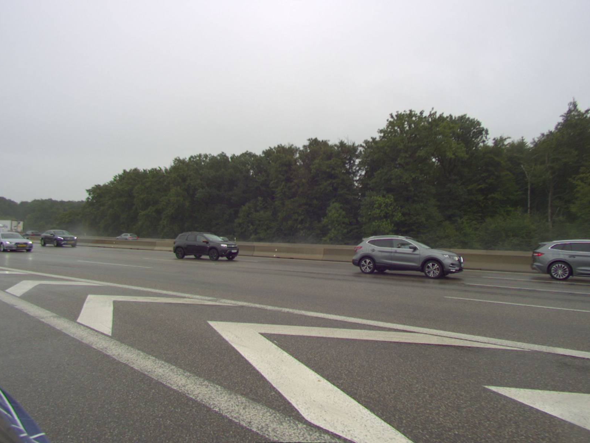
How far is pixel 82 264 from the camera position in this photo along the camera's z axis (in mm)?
17933

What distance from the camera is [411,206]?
64.3m

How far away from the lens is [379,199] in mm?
63890

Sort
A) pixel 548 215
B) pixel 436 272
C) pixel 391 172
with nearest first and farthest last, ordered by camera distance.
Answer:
pixel 436 272 → pixel 391 172 → pixel 548 215

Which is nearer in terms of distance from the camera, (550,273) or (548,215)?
(550,273)

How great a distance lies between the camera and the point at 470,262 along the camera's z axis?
1940cm

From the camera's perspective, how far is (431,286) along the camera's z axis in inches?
447

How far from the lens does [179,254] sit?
2301 cm

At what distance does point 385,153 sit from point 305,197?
59.4ft

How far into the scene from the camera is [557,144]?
217 feet

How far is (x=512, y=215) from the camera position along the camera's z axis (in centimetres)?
6983

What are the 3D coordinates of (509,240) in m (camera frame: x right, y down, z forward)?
(35.22, 2.98, 60.11)

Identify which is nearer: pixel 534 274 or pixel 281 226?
pixel 534 274

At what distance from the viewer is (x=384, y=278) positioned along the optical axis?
13263 mm

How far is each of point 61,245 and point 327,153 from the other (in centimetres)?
4887

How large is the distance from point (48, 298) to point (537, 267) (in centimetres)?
1671

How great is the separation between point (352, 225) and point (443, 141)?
23.9 metres

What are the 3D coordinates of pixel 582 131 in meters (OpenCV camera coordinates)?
(52.32, -15.92, 66.37)

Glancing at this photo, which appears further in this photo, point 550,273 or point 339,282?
point 550,273

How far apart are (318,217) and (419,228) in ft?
67.7

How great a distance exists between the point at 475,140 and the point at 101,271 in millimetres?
81144

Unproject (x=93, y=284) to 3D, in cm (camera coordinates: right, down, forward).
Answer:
(-566, 172, 1043)

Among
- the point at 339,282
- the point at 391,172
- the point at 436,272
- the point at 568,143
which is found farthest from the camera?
the point at 568,143
